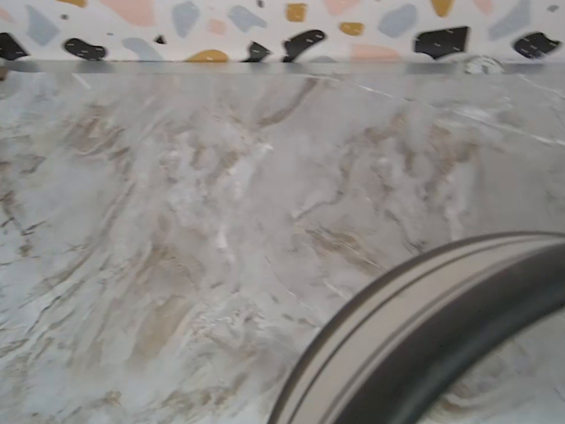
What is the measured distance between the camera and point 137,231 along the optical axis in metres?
0.35

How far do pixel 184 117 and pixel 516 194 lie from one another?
32.4cm

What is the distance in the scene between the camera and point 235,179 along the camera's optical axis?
37.3cm

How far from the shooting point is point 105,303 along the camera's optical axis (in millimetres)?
318

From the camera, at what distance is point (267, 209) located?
1.172ft

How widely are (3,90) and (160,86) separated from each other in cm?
17.8

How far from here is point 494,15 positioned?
16.77 inches

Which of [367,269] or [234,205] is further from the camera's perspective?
[234,205]

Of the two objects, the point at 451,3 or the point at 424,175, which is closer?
the point at 424,175

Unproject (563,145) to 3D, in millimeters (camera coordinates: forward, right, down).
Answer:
(386, 264, -55)

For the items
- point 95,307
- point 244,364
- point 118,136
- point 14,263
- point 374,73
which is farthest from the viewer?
point 374,73

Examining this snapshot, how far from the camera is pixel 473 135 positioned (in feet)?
1.29

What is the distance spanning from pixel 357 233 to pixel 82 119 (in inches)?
11.91

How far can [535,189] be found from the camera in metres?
0.36

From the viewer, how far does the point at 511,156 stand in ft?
1.25

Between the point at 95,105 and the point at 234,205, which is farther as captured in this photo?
the point at 95,105

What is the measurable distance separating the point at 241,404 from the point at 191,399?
0.126 feet

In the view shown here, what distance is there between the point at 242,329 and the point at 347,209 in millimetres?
137

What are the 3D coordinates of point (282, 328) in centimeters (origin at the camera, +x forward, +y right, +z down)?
(30.5, -0.1, 8.9)

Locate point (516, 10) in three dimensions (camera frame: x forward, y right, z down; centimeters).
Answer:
(42.1, 23.2, -18.3)

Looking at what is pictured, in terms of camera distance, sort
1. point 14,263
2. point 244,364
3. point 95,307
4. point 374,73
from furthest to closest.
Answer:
1. point 374,73
2. point 14,263
3. point 95,307
4. point 244,364

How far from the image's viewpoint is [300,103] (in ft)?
1.37

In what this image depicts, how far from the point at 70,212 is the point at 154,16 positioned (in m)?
0.21
